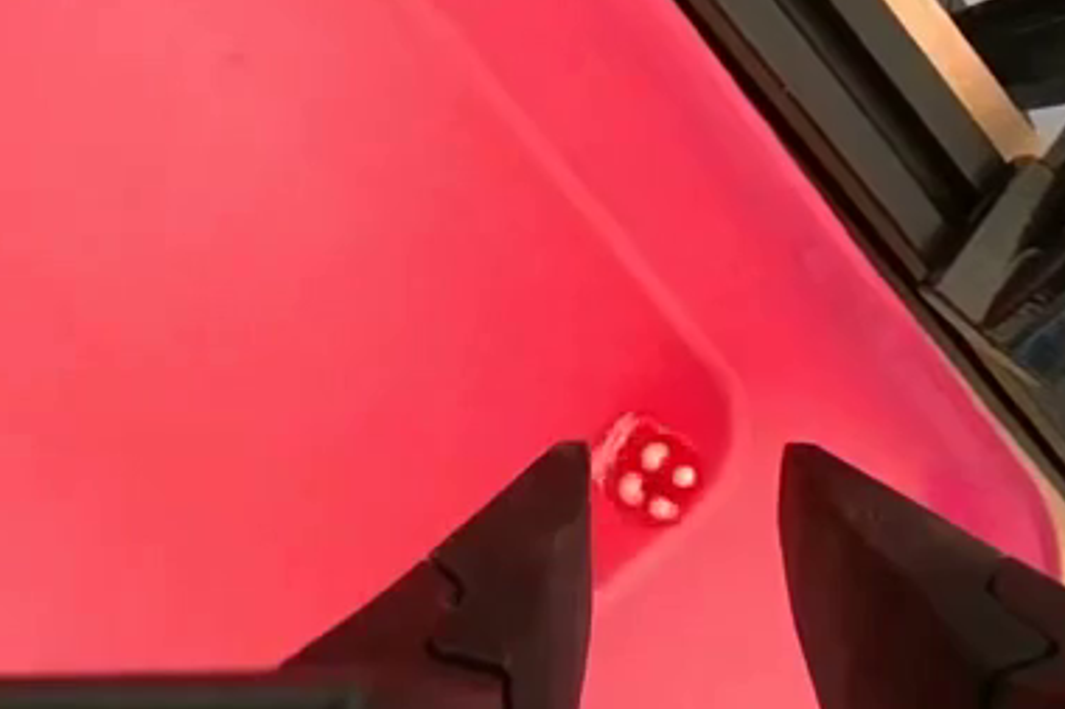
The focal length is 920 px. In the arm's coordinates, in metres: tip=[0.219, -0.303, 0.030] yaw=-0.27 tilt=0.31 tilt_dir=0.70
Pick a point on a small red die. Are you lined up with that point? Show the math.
Small red die: pixel (648, 463)
Going straight down, the gripper lands at: (632, 417)
Error right in the image ≈ 0.003 m
Error up in the image ≈ -0.007 m
Image right, in the arm's axes = (cos(yaw), sin(yaw)) = (cos(-0.27), sin(-0.27)) = (0.964, -0.267)
Image up, in the arm's axes = (-sin(yaw), cos(yaw)) = (0.267, 0.964)
Move = error right × image right + error up × image up = 0.003 × (0.964, -0.267) + (-0.007) × (0.267, 0.964) = (0.001, -0.008) m
Target = tip + move = (0.219, -0.303) + (0.001, -0.008) = (0.220, -0.311) m
Length of the move = √(0.001² + (-0.008)²) = 0.008 m
Lined up (within 0.02 m)? 0.008 < 0.02, so yes
